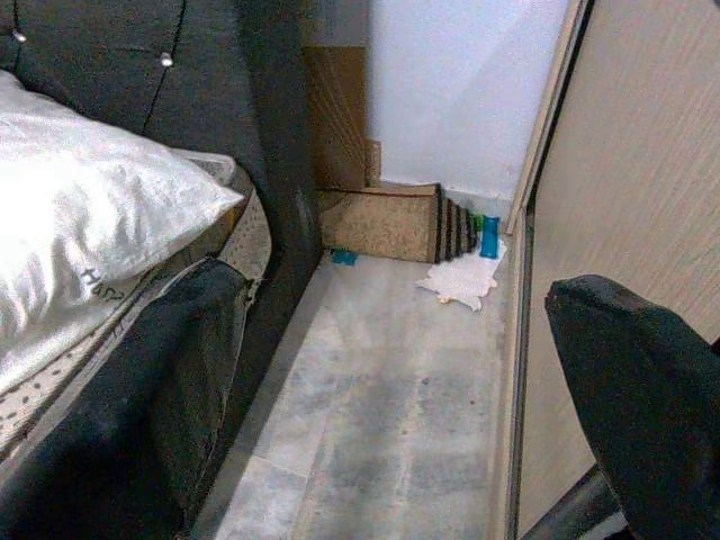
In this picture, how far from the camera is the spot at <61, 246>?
47.9 cm
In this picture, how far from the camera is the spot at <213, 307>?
7.8 cm
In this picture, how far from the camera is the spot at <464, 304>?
102.1 cm
